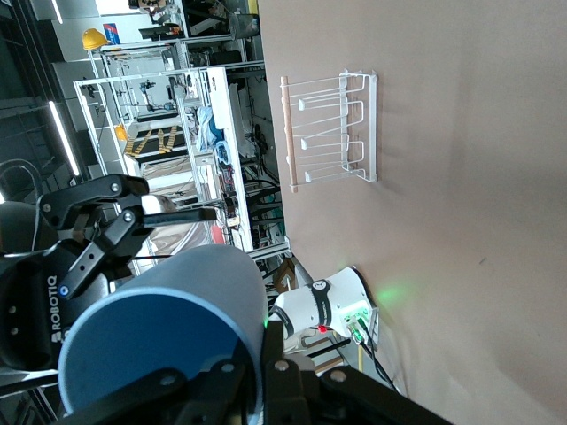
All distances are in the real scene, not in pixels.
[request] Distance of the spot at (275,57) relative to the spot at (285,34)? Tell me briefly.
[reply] I get 129 mm.
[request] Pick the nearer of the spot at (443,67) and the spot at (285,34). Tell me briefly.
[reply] The spot at (443,67) is in front.
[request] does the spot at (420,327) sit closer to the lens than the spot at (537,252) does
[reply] nope
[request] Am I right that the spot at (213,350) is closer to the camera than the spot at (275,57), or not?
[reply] yep
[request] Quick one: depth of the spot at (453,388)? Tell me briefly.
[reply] Depth: 675 mm.
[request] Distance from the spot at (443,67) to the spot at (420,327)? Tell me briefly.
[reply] Estimated: 521 mm.
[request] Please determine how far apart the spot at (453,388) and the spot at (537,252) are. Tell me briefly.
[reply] Around 376 mm, point to point.
